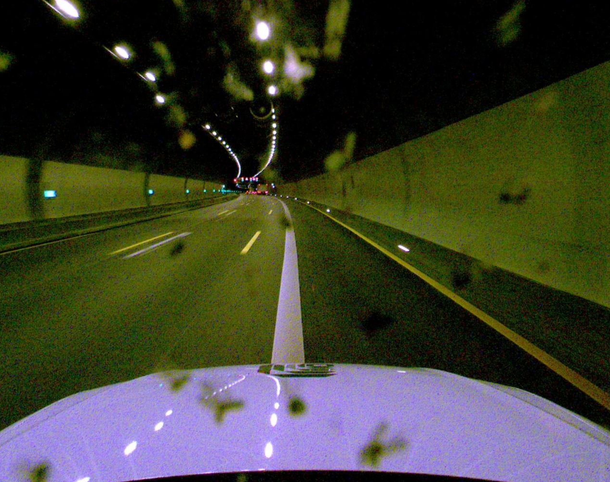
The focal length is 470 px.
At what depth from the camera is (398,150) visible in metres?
16.7

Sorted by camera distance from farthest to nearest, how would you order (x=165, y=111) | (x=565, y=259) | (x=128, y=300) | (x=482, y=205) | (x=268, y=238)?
(x=165, y=111) → (x=268, y=238) → (x=482, y=205) → (x=565, y=259) → (x=128, y=300)

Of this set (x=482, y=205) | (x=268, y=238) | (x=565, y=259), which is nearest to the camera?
(x=565, y=259)

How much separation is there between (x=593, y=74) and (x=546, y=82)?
3.44ft

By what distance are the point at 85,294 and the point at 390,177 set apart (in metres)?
14.1

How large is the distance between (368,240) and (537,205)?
5966 mm

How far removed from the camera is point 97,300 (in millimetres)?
6673

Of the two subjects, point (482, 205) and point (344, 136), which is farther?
point (344, 136)

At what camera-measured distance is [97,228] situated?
57.4 feet

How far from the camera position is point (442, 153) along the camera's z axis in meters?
12.3

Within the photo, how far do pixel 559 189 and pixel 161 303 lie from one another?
6128 millimetres

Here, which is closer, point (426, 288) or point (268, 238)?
point (426, 288)

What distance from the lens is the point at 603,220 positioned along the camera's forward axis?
6267mm

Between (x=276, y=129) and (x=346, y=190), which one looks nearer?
(x=346, y=190)

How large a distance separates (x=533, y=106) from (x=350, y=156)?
20150mm

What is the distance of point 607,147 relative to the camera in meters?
6.04

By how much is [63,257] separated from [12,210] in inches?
488

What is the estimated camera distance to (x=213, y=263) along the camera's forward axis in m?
9.65

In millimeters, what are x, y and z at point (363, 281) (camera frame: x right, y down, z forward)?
(930, 617, 7752)

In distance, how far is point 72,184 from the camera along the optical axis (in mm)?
26993

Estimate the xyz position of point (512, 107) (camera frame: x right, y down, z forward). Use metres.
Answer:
(3.61, -2.32, 8.06)

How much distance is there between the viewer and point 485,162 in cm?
977

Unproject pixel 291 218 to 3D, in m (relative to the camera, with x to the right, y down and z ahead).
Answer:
(-0.69, -1.18, 23.59)
